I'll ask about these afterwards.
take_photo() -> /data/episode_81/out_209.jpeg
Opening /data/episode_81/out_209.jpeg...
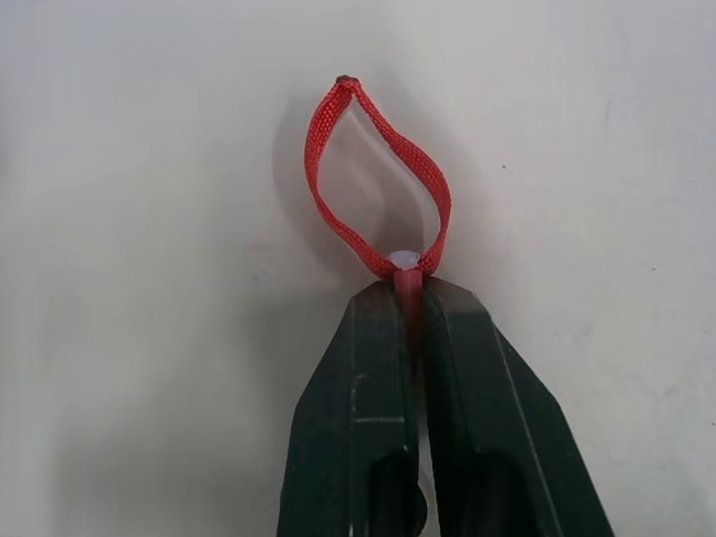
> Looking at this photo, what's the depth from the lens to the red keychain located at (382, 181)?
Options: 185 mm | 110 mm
110 mm
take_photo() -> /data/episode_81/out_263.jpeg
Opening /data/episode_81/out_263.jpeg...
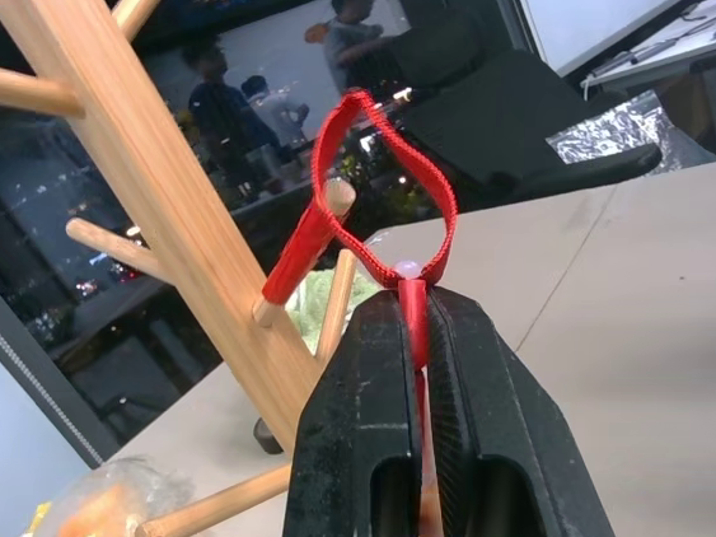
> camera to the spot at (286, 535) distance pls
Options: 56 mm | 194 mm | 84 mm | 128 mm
56 mm
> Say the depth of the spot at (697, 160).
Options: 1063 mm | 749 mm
1063 mm
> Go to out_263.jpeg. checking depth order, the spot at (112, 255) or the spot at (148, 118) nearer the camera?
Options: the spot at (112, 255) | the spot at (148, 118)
the spot at (148, 118)
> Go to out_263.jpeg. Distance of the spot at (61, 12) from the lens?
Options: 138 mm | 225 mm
138 mm
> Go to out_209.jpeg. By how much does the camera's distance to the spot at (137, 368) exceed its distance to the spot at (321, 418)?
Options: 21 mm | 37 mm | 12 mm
37 mm
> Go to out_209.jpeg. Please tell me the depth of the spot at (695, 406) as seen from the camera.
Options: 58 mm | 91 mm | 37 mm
91 mm
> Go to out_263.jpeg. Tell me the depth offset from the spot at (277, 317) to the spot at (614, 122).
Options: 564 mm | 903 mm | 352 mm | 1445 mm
903 mm
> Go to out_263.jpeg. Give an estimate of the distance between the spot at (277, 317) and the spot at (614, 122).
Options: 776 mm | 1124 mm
1124 mm
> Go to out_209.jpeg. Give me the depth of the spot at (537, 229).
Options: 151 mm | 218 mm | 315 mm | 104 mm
104 mm
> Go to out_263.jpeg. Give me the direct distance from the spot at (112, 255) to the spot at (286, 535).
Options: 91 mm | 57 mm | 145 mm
145 mm
